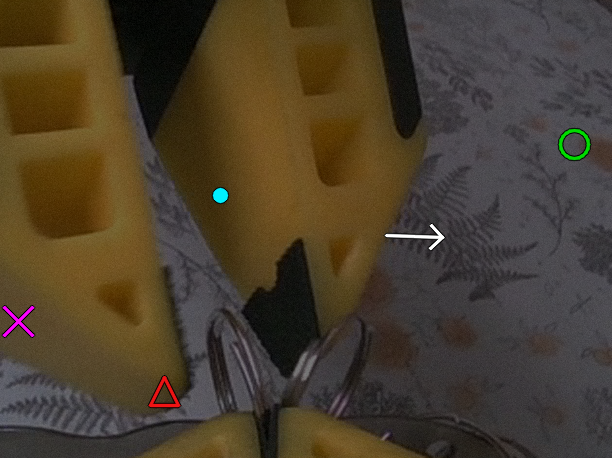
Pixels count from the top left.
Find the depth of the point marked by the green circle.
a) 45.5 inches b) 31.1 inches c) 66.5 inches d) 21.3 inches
d
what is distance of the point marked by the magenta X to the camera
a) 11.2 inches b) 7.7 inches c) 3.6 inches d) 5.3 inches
c
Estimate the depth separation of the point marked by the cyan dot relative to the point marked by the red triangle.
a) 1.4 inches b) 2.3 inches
a
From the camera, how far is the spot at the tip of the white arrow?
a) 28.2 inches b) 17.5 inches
b
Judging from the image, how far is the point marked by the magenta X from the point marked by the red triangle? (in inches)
0.8 inches.
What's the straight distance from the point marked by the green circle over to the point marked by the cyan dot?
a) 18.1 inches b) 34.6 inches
a
